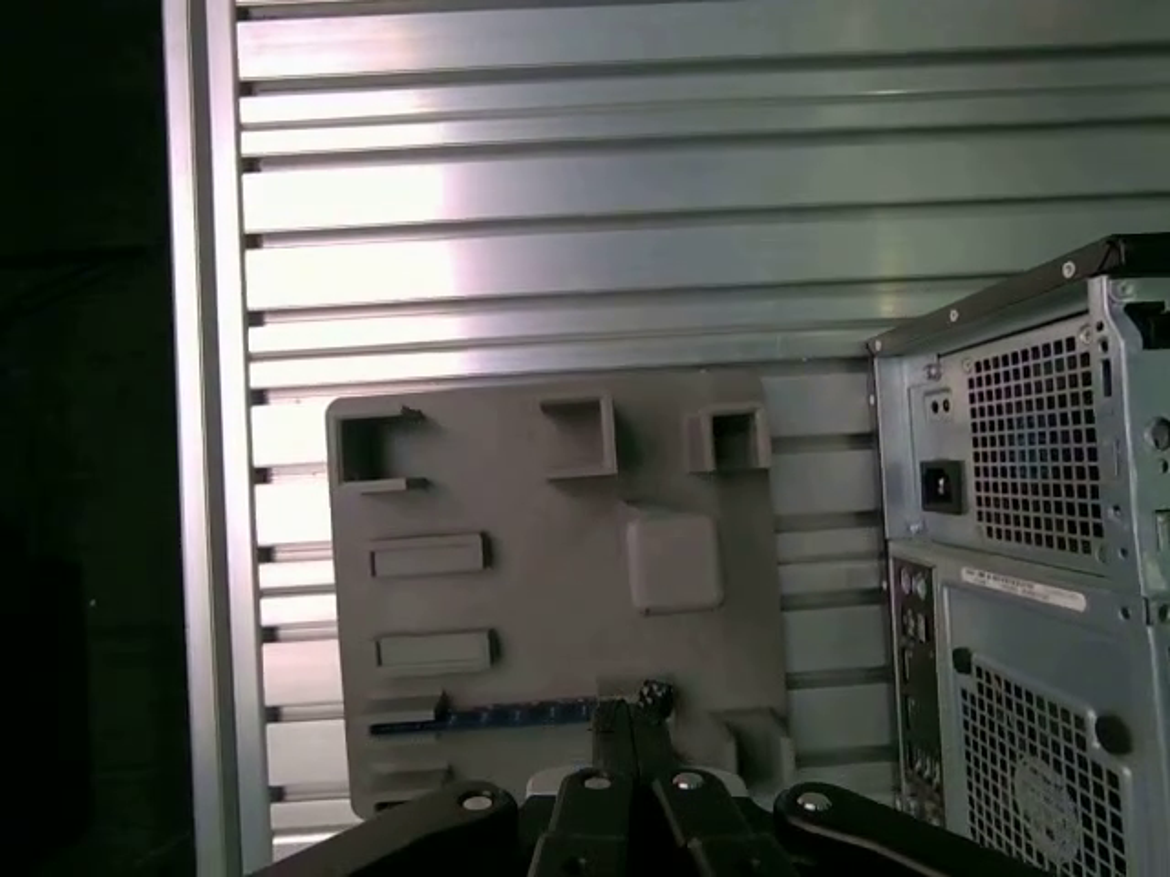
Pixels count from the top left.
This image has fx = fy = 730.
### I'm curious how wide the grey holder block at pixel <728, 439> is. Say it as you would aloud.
four centimetres

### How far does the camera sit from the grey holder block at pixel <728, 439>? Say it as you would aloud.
thirty-five centimetres

